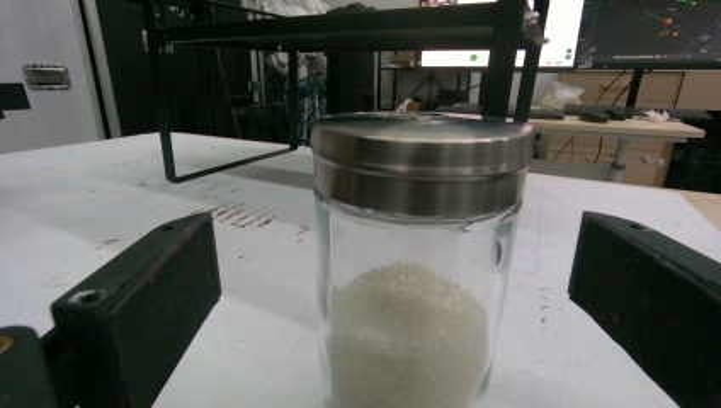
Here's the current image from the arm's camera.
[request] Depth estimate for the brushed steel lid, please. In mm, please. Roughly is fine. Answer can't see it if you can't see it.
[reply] 63 mm
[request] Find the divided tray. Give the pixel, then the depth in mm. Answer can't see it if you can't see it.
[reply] can't see it
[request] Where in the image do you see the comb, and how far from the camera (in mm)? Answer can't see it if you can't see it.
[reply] can't see it
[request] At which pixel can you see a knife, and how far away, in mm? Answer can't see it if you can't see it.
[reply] can't see it
